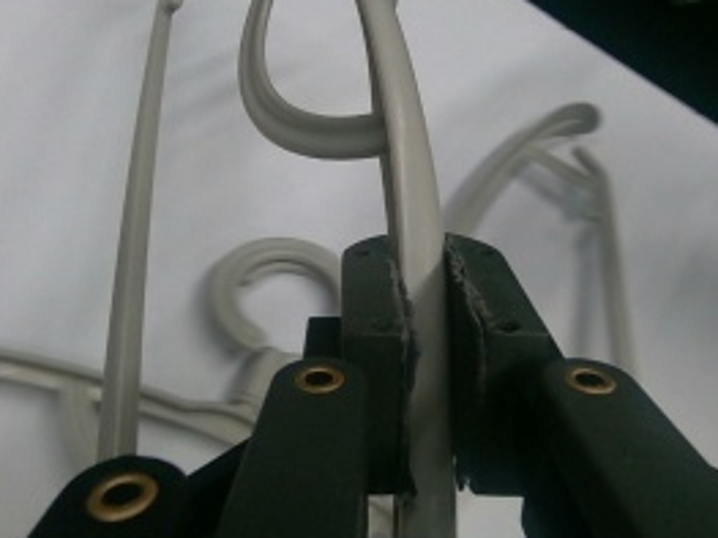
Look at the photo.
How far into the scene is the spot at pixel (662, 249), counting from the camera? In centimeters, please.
35.8
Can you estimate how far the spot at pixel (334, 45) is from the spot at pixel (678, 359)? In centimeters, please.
27.4
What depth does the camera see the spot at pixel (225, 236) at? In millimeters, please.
274
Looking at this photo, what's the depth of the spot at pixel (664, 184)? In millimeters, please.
397
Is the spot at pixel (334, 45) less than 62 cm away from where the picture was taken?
Yes
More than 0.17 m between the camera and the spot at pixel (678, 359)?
Yes
